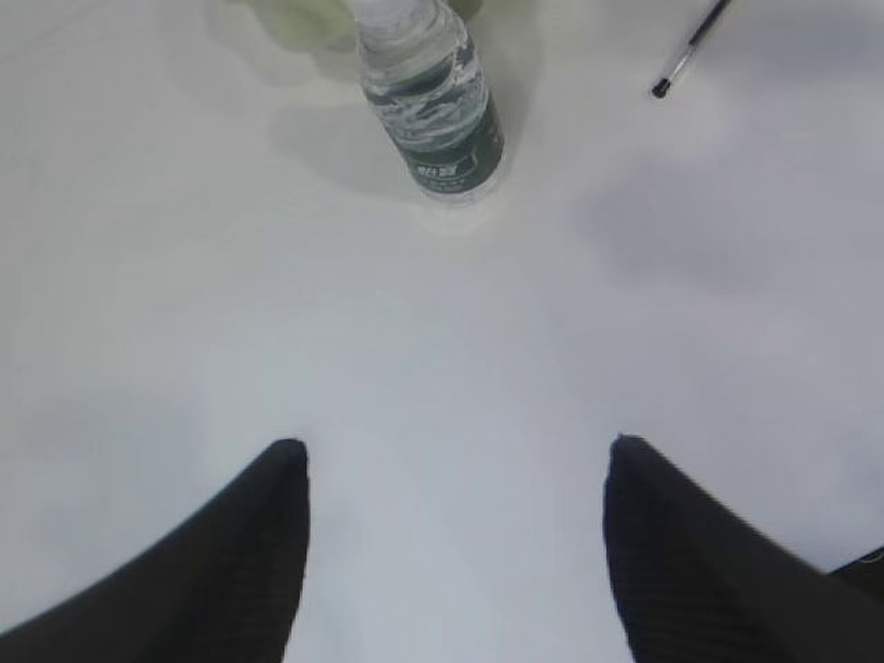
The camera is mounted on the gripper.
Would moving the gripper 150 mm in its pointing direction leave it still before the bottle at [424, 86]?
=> yes
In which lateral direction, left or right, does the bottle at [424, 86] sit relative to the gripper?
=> left
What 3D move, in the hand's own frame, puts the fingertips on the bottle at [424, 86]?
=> left by 12 mm, up by 57 mm and forward by 219 mm
